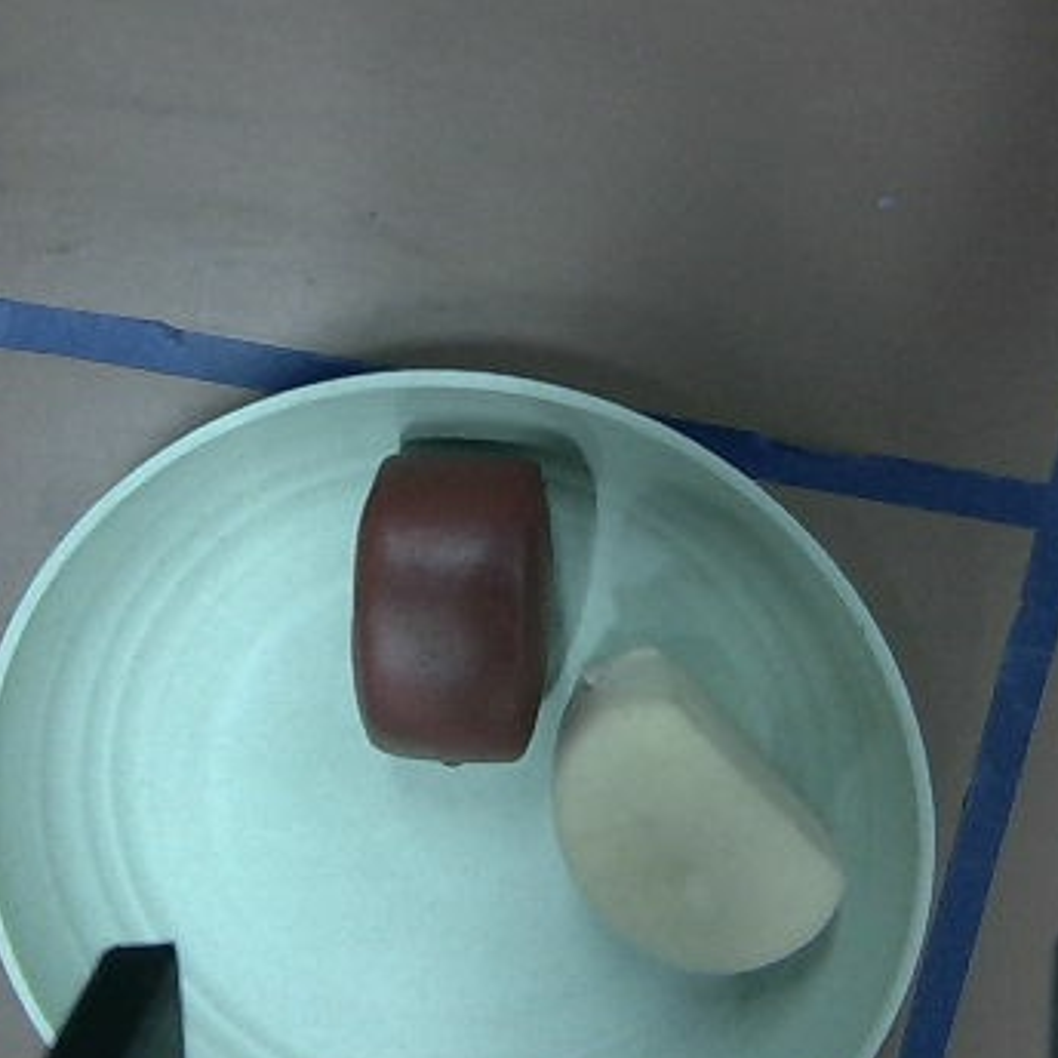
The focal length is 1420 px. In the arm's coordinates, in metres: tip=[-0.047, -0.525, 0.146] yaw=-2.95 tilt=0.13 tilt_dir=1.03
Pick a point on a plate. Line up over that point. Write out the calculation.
Plate: pixel (410, 1004)
Going straight down, the gripper lands at: (615, 593)
Gap right in the picture ≈ -0.047 m
Gap up in the picture ≈ -0.099 m
Picture right, in the arm's axes = (cos(yaw), sin(yaw)) = (cos(-2.95), sin(-2.95)) = (-0.982, -0.190)
Picture up, in the arm's axes = (-sin(yaw), cos(yaw)) = (0.190, -0.982)
Move = gap right × picture right + gap up × picture up = -0.047 × (-0.982, -0.190) + (-0.099) × (0.190, -0.982) = (0.027, 0.106) m
New position = tip + move = (-0.047, -0.525) + (0.027, 0.106) = (-0.020, -0.419) m
Distance to move = √(0.027² + 0.106²) = 0.109 m
Already lined up (within 0.02 m)? 0.109 ≥ 0.02, so no
